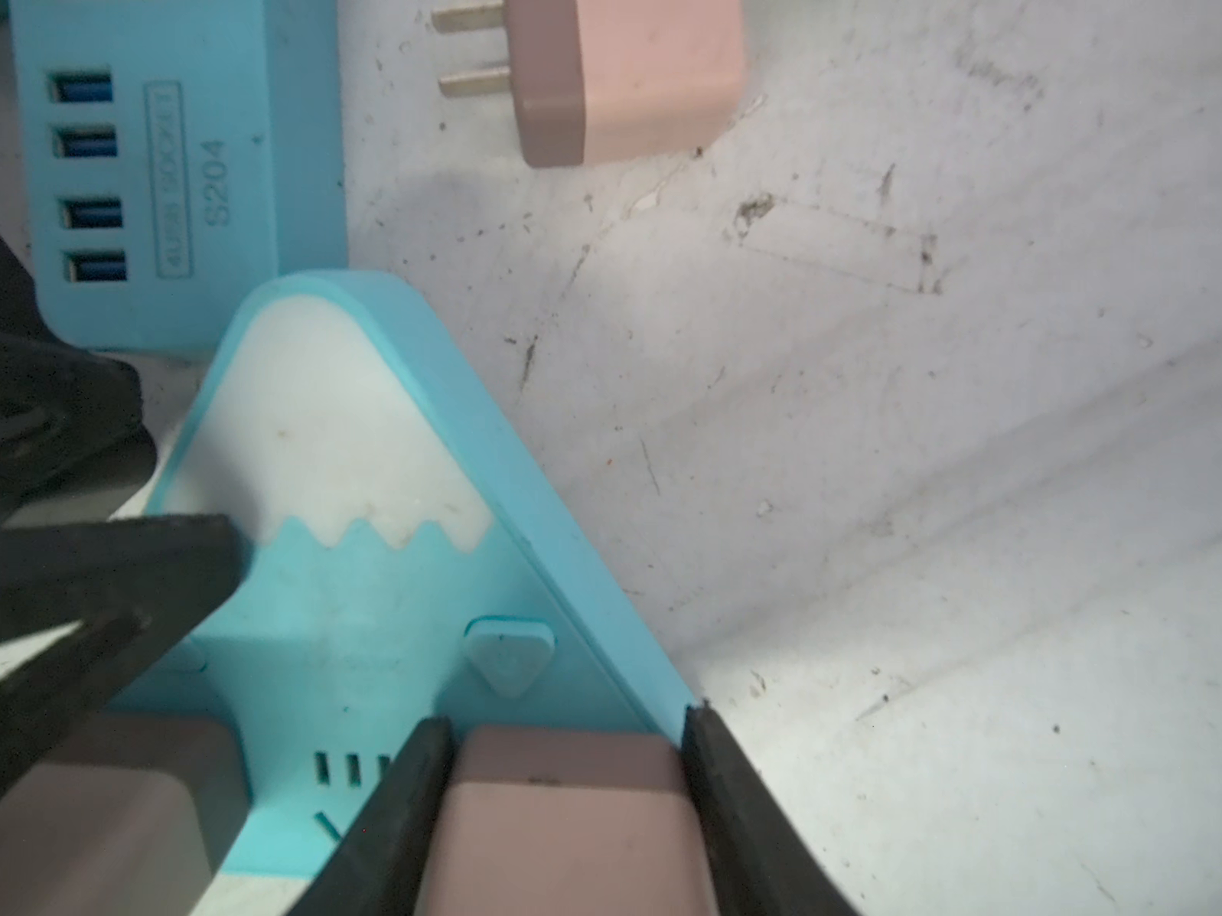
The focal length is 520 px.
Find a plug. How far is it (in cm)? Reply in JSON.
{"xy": [624, 74], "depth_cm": 9.8}
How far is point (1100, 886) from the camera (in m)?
0.14
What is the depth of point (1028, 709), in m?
0.13
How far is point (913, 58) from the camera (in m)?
0.12
